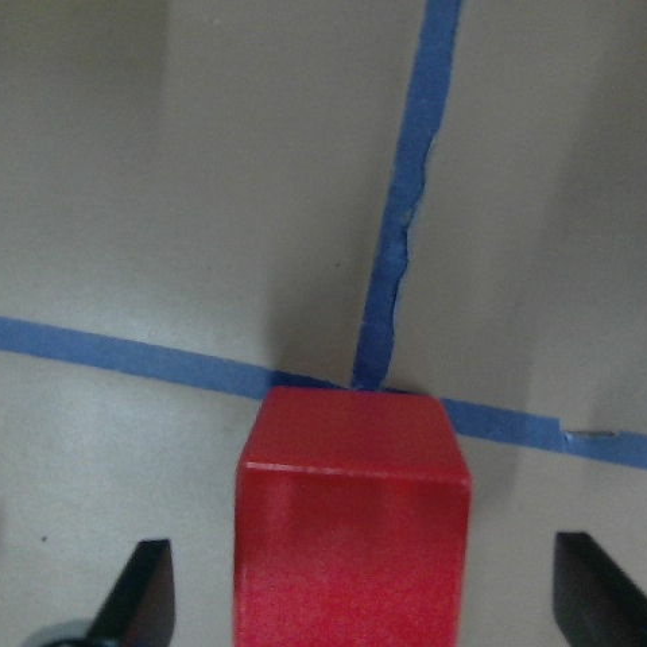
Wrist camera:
Operator: How far should you strafe to line up with the red block?
Robot: 3 mm to the left.
Operator: How much should the hand move up or down, in its own frame, to line up with the red block?
Robot: 26 mm up.
